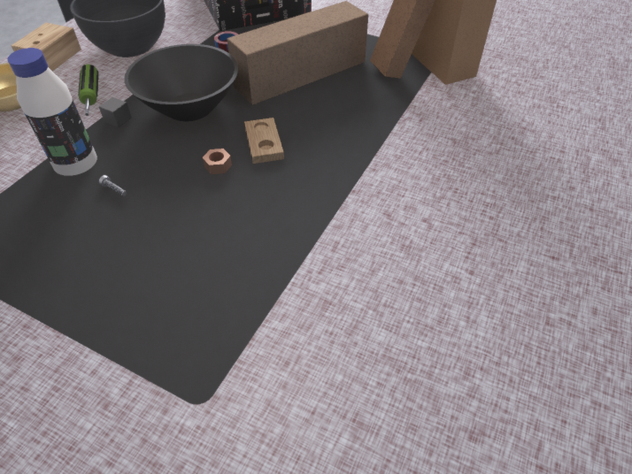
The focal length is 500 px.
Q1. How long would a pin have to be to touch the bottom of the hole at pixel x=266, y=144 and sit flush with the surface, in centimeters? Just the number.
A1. 0.8

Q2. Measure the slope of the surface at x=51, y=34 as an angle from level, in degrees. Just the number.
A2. 0

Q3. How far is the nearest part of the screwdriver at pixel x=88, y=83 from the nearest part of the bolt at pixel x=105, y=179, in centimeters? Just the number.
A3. 11.7

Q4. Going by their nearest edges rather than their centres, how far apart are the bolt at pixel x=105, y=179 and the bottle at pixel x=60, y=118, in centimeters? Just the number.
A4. 3.3

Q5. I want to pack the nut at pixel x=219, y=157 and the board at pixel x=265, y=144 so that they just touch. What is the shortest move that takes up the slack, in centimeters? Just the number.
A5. 2.3

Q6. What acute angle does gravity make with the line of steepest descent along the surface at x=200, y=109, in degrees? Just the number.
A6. 37

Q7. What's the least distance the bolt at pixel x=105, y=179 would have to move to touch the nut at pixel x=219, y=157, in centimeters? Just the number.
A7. 8.5

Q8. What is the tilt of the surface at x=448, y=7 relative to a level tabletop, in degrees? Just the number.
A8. 90

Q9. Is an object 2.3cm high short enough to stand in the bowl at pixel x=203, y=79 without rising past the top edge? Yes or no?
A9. Yes

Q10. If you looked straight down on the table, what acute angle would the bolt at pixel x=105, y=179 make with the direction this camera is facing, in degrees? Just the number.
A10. 53

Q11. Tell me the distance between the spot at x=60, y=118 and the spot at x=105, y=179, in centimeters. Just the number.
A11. 7.2

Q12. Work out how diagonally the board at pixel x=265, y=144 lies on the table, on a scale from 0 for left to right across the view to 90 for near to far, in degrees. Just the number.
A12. 77

